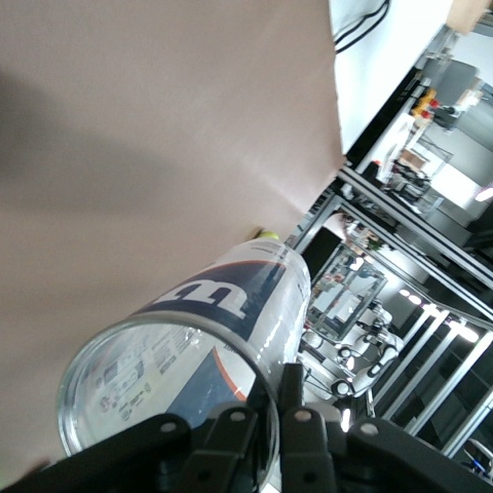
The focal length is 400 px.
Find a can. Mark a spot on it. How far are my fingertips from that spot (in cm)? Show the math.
Where the fingertips would meet: pixel (280, 401), depth ≈ 16.4 cm
Can: pixel (191, 353), depth ≈ 21.4 cm
Ahead = object depth - fingertip depth = 21.4 - 16.4 = 5.0 cm
Right of the fingertips ≈ -5.1 cm
Down from the fingertips ≈ -0.7 cm
Distance = sqrt(ahead^2 + right^2 + down^2) = sqrt(5.0^2 + (-5.1)^2 + (-0.7)^2) = 7.2 cm
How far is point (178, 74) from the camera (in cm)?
38.8
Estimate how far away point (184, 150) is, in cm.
48.7
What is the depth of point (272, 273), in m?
0.208
